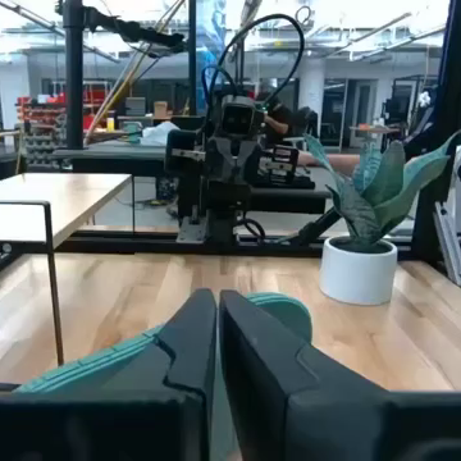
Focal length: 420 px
**if the hand moves 57 cm straight ahead, does it still fall short of the white pot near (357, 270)**
No.

**What's the lateral misalignment of the white pot relative to the jaws? Report lengths in centimetres.**
Right 18.8 cm.

